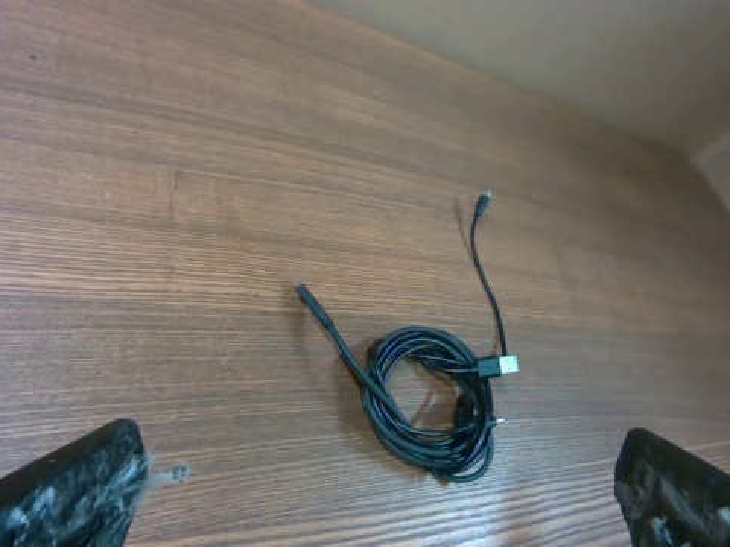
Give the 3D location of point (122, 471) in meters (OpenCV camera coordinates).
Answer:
(-0.043, 0.035, 0.089)

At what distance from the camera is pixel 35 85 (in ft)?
1.044

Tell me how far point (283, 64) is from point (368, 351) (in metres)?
0.287

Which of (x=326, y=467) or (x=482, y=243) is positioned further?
(x=482, y=243)

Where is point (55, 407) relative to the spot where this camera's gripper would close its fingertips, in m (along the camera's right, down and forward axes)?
(-0.145, 0.028, 0.135)

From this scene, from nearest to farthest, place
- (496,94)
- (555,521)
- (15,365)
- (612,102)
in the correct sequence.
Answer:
(15,365), (555,521), (496,94), (612,102)

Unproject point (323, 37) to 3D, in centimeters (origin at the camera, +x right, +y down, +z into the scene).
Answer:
(-4.3, -24.4, 51.1)

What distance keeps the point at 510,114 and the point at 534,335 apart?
338 millimetres

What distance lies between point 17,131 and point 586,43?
2.164ft

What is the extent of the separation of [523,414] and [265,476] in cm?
20.1

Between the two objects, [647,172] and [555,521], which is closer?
[555,521]

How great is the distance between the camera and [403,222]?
0.415 m

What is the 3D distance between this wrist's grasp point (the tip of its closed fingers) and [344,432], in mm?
204

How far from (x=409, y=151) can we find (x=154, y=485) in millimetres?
355

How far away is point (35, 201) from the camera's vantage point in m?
0.278

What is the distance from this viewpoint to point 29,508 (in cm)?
6.7

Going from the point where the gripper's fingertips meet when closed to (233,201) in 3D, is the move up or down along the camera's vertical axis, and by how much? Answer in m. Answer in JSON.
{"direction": "up", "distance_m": 0.083}

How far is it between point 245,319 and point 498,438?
0.625 ft

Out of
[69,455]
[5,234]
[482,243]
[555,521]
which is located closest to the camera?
[69,455]

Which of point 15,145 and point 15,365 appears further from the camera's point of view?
point 15,145

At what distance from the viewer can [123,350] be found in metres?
0.257

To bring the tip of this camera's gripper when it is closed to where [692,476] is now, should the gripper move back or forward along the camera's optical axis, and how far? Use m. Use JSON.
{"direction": "back", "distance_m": 0.024}

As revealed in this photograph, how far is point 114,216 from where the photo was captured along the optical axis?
295mm

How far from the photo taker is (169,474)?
9.32 inches

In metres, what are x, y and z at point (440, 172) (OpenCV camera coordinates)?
(0.074, -0.099, 0.482)

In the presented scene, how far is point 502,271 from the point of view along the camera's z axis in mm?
444

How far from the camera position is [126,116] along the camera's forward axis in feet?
1.112
